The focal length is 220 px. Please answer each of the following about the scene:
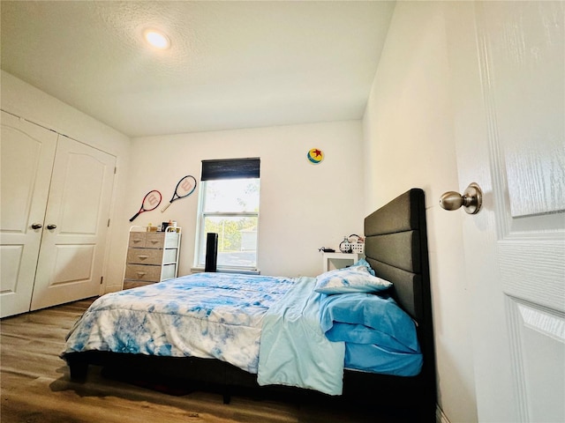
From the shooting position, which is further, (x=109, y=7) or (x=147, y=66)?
(x=147, y=66)

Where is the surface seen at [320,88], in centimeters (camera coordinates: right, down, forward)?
(44, -141, 258)

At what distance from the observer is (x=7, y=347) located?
1.77 metres

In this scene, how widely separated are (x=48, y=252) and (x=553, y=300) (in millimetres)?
4113

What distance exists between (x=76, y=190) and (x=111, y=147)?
2.90 ft

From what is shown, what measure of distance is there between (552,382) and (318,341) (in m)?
0.90

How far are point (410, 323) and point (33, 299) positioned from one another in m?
3.86

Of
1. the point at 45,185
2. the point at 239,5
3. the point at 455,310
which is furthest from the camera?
the point at 45,185

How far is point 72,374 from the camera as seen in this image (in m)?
1.43

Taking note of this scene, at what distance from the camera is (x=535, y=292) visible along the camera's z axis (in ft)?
1.16

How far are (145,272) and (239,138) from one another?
234cm

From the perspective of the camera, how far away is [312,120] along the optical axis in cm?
326

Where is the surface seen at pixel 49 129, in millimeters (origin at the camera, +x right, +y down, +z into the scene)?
(-2876, -1020, 2779)

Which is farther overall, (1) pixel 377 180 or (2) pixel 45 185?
(2) pixel 45 185

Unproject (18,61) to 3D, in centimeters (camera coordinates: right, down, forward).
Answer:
(-267, -152, 227)

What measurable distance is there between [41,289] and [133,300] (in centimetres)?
233

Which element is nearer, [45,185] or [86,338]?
[86,338]

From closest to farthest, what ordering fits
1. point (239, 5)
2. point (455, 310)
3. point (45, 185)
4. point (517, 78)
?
point (517, 78)
point (455, 310)
point (239, 5)
point (45, 185)

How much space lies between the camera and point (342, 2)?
1645 mm

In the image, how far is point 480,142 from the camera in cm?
49

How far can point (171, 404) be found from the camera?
125cm

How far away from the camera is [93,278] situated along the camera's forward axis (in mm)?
3307

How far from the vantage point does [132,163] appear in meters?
3.84
